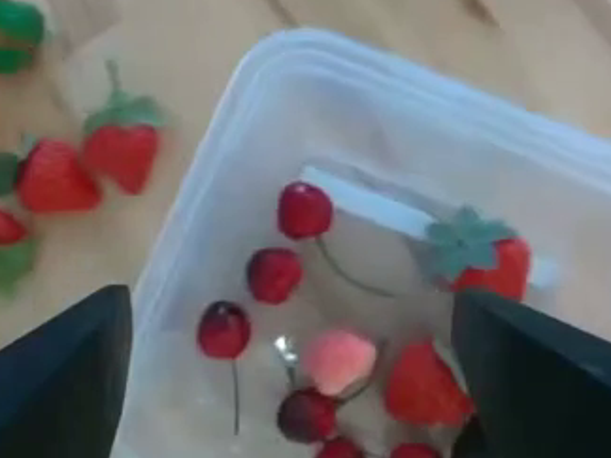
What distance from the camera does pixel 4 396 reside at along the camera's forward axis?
6.3 cm

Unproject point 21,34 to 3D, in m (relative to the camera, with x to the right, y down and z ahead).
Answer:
(-0.125, -0.086, 0.257)

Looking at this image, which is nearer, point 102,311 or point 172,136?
point 102,311

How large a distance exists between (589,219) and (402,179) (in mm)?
82

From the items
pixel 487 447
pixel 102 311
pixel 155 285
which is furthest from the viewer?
pixel 487 447

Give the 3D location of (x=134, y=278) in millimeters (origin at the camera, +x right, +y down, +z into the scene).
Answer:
(-78, 22, 275)

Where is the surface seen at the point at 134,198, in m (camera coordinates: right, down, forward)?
(-0.078, -0.014, 0.275)

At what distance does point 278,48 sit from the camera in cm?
20.6

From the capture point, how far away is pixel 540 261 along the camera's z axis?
273 millimetres

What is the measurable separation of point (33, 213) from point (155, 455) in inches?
4.83

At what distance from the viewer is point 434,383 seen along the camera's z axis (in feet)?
0.811

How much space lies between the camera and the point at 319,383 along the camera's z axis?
253 millimetres

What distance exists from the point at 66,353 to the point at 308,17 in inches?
9.29

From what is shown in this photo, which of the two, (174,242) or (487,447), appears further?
(487,447)

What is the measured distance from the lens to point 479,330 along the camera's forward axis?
10.1 cm

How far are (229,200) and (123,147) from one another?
0.054 meters

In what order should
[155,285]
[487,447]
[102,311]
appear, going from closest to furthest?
[102,311] → [155,285] → [487,447]

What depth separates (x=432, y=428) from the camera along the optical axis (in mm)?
263

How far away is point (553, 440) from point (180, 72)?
0.780 ft

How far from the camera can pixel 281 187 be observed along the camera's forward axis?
27.4cm

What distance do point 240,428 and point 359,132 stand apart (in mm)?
138

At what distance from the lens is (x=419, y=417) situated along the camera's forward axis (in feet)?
0.820

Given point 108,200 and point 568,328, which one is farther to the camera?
point 108,200
